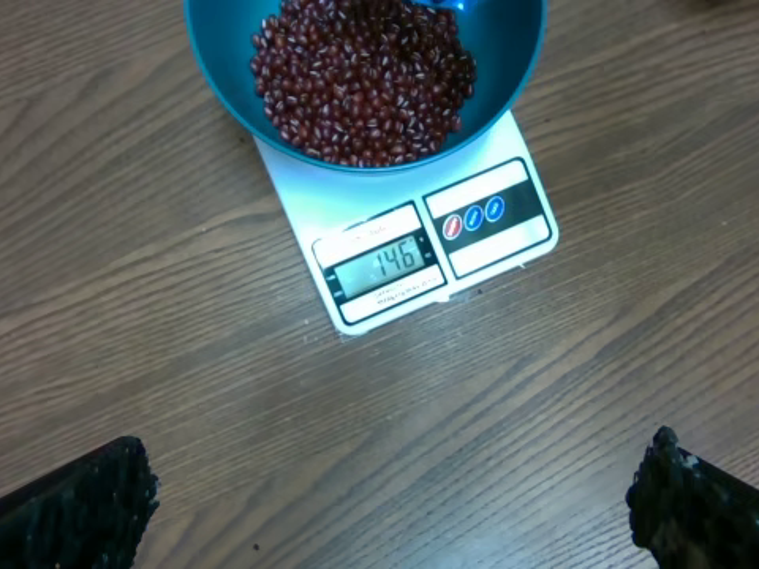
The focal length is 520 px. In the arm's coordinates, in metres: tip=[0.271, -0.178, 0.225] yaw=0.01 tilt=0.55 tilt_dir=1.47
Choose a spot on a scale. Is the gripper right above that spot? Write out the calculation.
Scale: at (410, 234)
Going straight down, the gripper lands at: (376, 371)
Error right in the image ≈ 0.019 m
Error up in the image ≈ 0.085 m
Image right, in the arm's axes = (cos(yaw), sin(yaw)) = (cos(0.01), sin(0.01)) = (1.000, 0.010)
Image up, in the arm's axes = (-sin(yaw), cos(yaw)) = (-0.010, 1.000)
Move = error right × image right + error up × image up = 0.019 × (1.000, 0.010) + 0.085 × (-0.010, 1.000) = (0.018, 0.085) m
Target = tip + move = (0.271, -0.178) + (0.018, 0.085) = (0.289, -0.093) m
Length of the move = √(0.018² + 0.085²) = 0.087 m
Lined up (within 0.02 m)? 0.087 ≥ 0.02, so no
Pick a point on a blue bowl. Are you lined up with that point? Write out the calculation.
Blue bowl: at (502, 29)
Going straight down, the gripper lands at: (376, 371)
Error right in the image ≈ 0.065 m
Error up in the image ≈ 0.191 m
Image right, in the arm's axes = (cos(yaw), sin(yaw)) = (cos(0.01), sin(0.01)) = (1.000, 0.010)
Image up, in the arm's axes = (-sin(yaw), cos(yaw)) = (-0.010, 1.000)
Move = error right × image right + error up × image up = 0.065 × (1.000, 0.010) + 0.191 × (-0.010, 1.000) = (0.063, 0.192) m
Target = tip + move = (0.271, -0.178) + (0.063, 0.192) = (0.334, 0.014) m
Length of the move = √(0.063² + 0.192²) = 0.202 m
Lined up (within 0.02 m)? 0.202 ≥ 0.02, so no
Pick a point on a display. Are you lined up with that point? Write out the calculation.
Display: at (389, 261)
Going straight down, the gripper lands at: (376, 371)
Error right in the image ≈ 0.007 m
Error up in the image ≈ 0.068 m
Image right, in the arm's axes = (cos(yaw), sin(yaw)) = (cos(0.01), sin(0.01)) = (1.000, 0.010)
Image up, in the arm's axes = (-sin(yaw), cos(yaw)) = (-0.010, 1.000)
Move = error right × image right + error up × image up = 0.007 × (1.000, 0.010) + 0.068 × (-0.010, 1.000) = (0.006, 0.068) m
Target = tip + move = (0.271, -0.178) + (0.006, 0.068) = (0.277, -0.110) m
Length of the move = √(0.006² + 0.068²) = 0.068 m
Lined up (within 0.02 m)? 0.068 ≥ 0.02, so no
